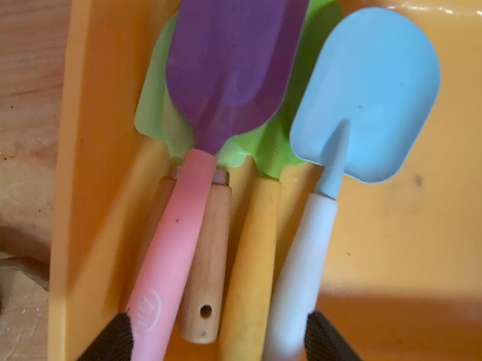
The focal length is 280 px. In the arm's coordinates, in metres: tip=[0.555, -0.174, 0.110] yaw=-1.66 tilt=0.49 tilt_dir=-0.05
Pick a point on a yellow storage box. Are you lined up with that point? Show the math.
Yellow storage box: pixel (456, 250)
Going straight down, the gripper lands at: (218, 269)
Offset right in the image ≈ 0.148 m
Offset up in the image ≈ 0.003 m
Image right, in the arm's axes = (cos(yaw), sin(yaw)) = (cos(-1.66), sin(-1.66)) = (-0.089, -0.996)
Image up, in the arm's axes = (-sin(yaw), cos(yaw)) = (0.996, -0.089)
Move = offset right · image right + offset up · image up = 0.148 · (-0.089, -0.996) + 0.003 · (0.996, -0.089) = (-0.010, -0.148) m
Goal = tip + move = (0.555, -0.174) + (-0.010, -0.148) = (0.545, -0.322) m
Distance to move = √((-0.010)² + (-0.148)²) = 0.148 m
Lined up (within 0.02 m)? 0.148 ≥ 0.02, so no
